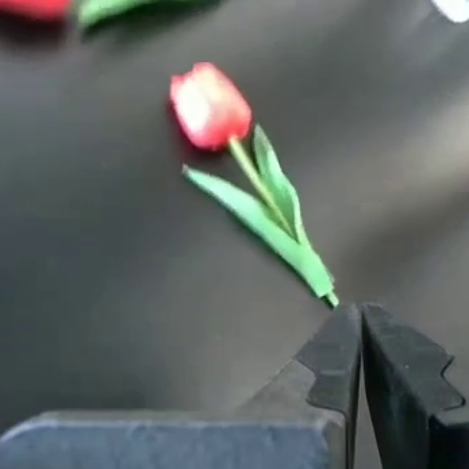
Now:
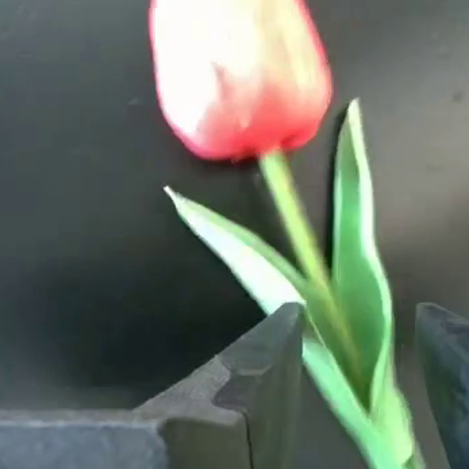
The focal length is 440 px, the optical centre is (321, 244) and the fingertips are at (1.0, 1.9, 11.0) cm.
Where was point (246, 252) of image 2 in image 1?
[229, 183]
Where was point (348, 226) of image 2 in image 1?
[268, 173]
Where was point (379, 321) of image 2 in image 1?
[290, 202]
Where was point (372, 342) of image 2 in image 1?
[289, 211]
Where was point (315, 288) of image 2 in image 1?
[262, 197]
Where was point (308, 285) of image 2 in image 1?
[259, 199]
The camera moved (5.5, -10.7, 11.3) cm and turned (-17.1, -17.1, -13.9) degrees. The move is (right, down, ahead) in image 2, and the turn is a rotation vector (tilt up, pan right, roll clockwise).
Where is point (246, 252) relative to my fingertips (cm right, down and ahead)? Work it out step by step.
Match in image 1: (229, 183)
Lens distortion: small
Corrected for the turn = (229, 183) rotated by (17.1, 17.1, 13.9) degrees = (395, 35)
Shift in y = 35 - 252 = -217 px
Pixels from centre = 35 - 244 = -209 px
Depth = (focal length * move down - pixels from centre * move ahead) / shift = (440 * (-10.7) - (-209) * 11.3) / (-217) = (-4708 - (-2361.7)) / (-217) = -2346.3 / (-217) = 10.8 cm
Right of the camera = (x - centre x) * depth / focal length = (246 - 321) * 10.8 / 440 = -1.8 cm
Down from the camera = (y - centre y) * depth / focal length = (252 - 244) * 10.8 / 440 = 0.2 cm
Offset = (right, down, depth) - fingertips = (-1.8, 0.2, 10.8) - (1.0, 1.9, 11.0) = (-2.8, -1.7, -0.2) cm
If I closed now, would that point be between the fingertips? maybe
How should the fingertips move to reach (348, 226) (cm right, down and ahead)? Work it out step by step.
Match in image 1: (268, 173)
Lens distortion: small
Corrected for the turn = (268, 173) rotated by (17.1, 17.1, 13.9) degrees = (440, 30)
Shift in y = 30 - 226 = -196 px
Pixels from centre = 30 - 244 = -214 px
Depth = (focal length * move down - pixels from centre * move ahead) / shift = (440 * (-10.7) - (-214) * 11.3) / (-196) = (-4708 - (-2418.2)) / (-196) = -2289.8 / (-196) = 11.7 cm
Right of the camera = (x - centre x) * depth / focal length = (348 - 321) * 11.7 / 440 = 0.7 cm
Down from the camera = (y - centre y) * depth / focal length = (226 - 244) * 11.7 / 440 = -0.5 cm
Offset = (right, down, depth) - fingertips = (0.7, -0.5, 11.7) - (1.0, 1.9, 11.0) = (-0.3, -2.4, 0.7) cm
If I closed now, would that point be between the fingertips? no
